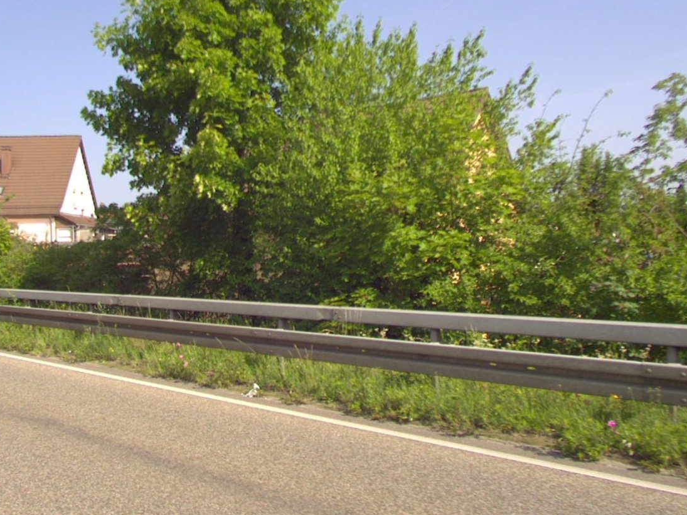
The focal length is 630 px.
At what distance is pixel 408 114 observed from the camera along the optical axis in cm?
903

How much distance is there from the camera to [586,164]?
9115 millimetres

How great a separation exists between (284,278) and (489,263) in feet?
10.5

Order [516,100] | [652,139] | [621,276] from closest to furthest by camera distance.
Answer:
[621,276], [652,139], [516,100]

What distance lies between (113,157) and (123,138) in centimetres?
55

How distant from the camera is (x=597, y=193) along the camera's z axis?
885cm

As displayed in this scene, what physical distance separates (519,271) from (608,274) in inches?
37.1

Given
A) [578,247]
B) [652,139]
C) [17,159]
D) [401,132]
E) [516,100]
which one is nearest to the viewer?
[652,139]

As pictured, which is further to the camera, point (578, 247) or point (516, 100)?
point (516, 100)

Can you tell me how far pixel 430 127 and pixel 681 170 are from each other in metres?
3.23

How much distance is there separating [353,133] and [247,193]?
193cm

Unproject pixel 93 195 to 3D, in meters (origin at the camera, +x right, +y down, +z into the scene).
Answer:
(-21.22, -5.11, 50.91)

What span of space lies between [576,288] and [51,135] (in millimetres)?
47886

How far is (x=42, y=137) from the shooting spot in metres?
46.5

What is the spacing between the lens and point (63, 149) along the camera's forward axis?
45.8 m

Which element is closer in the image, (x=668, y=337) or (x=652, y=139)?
(x=668, y=337)

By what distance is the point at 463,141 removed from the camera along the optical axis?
798cm

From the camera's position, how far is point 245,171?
32.0ft

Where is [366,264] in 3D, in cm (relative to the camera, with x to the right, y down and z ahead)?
(29, 9, 863)

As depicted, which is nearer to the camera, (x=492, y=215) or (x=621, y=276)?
(x=621, y=276)

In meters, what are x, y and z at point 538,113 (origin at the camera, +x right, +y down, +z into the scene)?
(2.54, -1.85, 8.65)

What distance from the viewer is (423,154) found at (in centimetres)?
1012

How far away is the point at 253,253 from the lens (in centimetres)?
1194
